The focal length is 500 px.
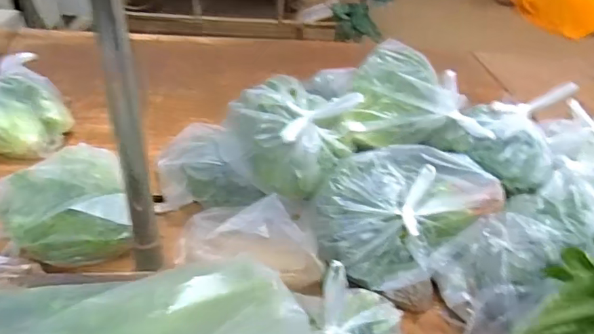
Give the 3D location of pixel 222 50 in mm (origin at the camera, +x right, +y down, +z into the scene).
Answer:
(-232, -363, 1555)

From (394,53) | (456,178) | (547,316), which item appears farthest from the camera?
(394,53)

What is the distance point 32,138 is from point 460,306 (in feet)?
2.902

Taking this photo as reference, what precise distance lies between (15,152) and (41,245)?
1.048 feet

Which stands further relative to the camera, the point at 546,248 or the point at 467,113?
the point at 467,113

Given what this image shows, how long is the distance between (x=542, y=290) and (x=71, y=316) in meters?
0.616

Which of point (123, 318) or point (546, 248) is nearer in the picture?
point (123, 318)

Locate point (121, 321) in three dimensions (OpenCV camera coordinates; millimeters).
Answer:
(-172, 151, 488)

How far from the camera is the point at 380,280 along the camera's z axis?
0.802 meters

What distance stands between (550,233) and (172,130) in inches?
33.69

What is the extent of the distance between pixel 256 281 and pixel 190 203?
427 mm

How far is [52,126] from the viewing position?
3.494 ft

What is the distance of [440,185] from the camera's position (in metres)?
0.815

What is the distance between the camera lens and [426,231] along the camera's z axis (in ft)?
2.635

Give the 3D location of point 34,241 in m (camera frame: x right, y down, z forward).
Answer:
(-0.422, 0.119, 0.800)

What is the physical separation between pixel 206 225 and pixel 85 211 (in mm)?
197

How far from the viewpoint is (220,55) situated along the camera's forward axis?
1.524 meters

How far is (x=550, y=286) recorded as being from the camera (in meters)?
0.707

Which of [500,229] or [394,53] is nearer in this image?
[500,229]

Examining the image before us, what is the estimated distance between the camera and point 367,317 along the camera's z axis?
67.8 centimetres

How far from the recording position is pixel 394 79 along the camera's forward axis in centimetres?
92.9

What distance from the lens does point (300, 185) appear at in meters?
0.865

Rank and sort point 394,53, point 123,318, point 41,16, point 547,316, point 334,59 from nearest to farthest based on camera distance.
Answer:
point 123,318
point 547,316
point 394,53
point 334,59
point 41,16
